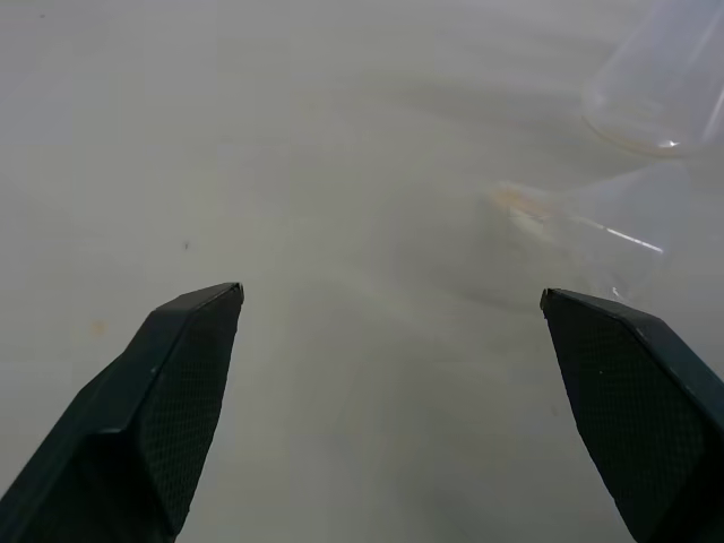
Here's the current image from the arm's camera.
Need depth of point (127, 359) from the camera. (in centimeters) About 6.4 cm.
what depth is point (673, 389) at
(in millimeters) About 61 mm.
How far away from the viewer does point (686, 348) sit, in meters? About 0.068 m.
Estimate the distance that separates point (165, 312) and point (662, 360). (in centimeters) About 7.7 cm.
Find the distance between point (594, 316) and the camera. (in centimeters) About 8.1 cm.
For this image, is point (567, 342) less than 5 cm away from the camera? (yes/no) No.
